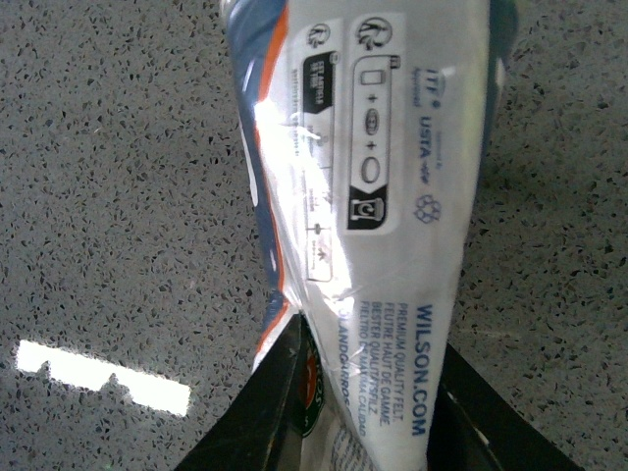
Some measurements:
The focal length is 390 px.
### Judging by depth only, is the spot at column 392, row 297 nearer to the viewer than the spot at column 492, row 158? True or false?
True

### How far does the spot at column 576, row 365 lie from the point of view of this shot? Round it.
Around 13 cm

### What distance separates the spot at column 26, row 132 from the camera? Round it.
Around 17 cm

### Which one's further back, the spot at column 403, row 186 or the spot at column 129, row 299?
The spot at column 129, row 299

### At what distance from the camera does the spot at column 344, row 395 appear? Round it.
Around 7 cm

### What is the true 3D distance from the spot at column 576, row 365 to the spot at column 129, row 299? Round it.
Around 17 cm

